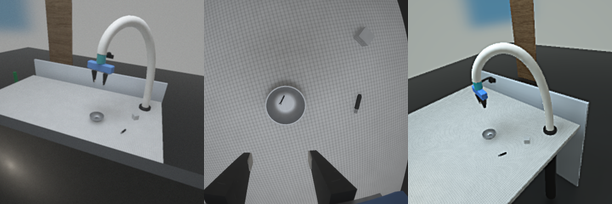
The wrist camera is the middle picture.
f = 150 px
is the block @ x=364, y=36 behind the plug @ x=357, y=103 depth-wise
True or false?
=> False
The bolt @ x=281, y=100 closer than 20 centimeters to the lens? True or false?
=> False
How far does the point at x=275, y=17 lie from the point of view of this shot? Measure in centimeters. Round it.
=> ~33 centimeters
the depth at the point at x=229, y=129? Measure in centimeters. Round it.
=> ~38 centimeters
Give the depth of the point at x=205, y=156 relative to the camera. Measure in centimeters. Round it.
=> ~39 centimeters
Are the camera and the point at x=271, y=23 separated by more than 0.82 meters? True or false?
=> False
